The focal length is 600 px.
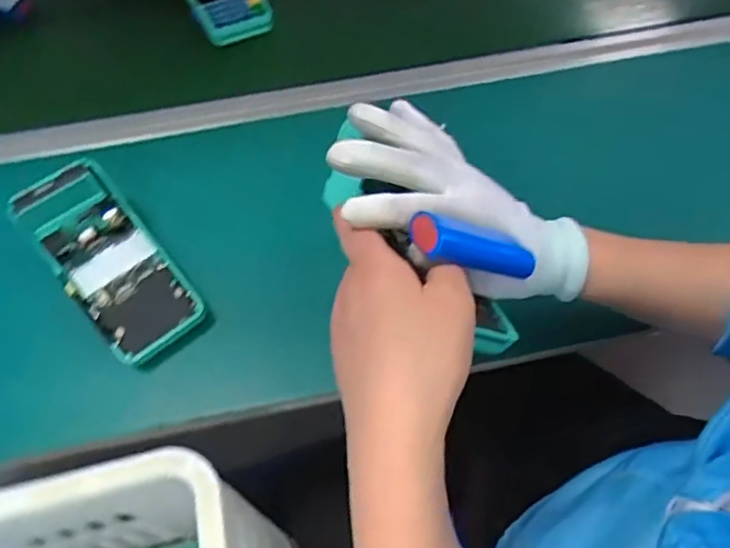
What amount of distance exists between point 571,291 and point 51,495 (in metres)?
0.347

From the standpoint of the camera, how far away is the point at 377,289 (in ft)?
0.941

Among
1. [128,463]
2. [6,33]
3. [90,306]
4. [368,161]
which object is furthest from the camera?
[6,33]

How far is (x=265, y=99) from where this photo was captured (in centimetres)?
62.0

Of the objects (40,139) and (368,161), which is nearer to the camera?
(368,161)

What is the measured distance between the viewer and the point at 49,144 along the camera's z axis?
612 mm

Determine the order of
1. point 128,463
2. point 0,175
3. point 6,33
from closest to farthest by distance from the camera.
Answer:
point 128,463, point 0,175, point 6,33

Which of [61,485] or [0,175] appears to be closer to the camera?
[61,485]

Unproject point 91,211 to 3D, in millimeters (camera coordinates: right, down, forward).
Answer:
(-230, -53, 522)

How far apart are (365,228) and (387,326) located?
0.238 ft

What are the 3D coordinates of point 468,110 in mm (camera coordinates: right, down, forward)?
(115, -179, 650)

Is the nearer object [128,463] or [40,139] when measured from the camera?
[128,463]

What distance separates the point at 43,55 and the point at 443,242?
26.28 inches

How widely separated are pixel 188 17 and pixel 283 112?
0.186 m

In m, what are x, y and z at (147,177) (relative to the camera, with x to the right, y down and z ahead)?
(-0.212, -0.095, 0.603)

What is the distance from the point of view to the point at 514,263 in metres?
0.322

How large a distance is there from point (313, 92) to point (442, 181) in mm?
335

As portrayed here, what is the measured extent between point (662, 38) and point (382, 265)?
541mm

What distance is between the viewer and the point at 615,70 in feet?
2.093

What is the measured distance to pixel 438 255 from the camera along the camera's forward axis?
1.001 feet

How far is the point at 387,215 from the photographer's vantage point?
32.4cm

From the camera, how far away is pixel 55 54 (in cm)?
75.3

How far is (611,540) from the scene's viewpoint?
361 mm
